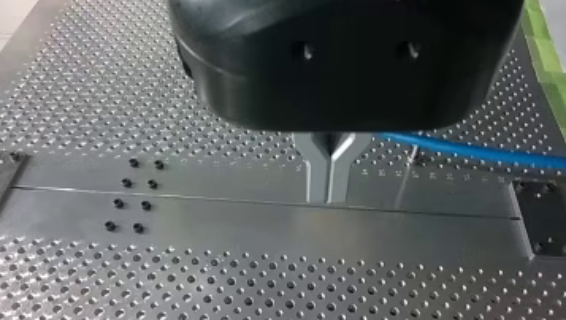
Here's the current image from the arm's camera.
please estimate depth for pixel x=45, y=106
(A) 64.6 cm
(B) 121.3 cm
(A) 64.6 cm
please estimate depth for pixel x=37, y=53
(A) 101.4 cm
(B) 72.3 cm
(B) 72.3 cm
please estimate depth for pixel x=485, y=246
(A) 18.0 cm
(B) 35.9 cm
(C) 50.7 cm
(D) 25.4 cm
(C) 50.7 cm
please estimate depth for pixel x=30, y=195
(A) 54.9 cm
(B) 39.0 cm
(A) 54.9 cm
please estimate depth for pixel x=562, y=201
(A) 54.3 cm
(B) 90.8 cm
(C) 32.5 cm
(A) 54.3 cm
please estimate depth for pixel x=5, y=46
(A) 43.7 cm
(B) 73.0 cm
(B) 73.0 cm
